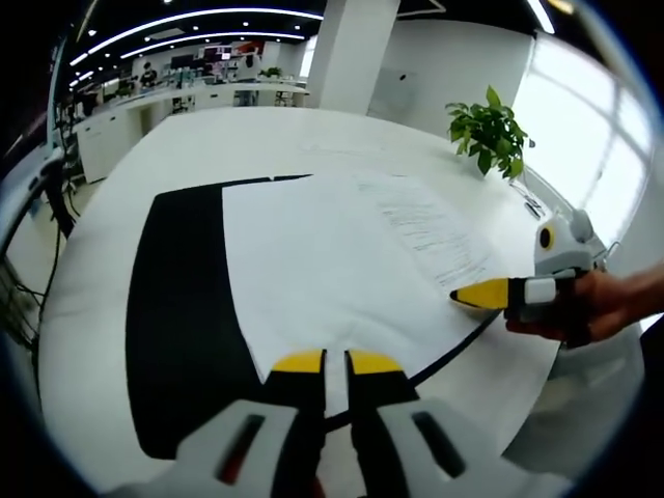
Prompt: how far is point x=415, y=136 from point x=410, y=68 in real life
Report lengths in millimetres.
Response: 2589

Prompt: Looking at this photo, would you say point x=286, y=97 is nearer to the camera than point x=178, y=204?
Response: no

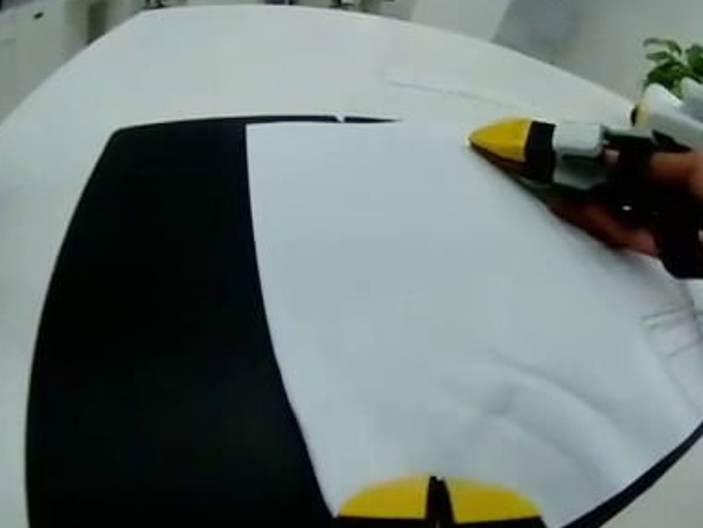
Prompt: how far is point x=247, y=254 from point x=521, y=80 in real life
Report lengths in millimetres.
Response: 688

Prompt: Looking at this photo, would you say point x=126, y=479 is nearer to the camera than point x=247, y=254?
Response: yes

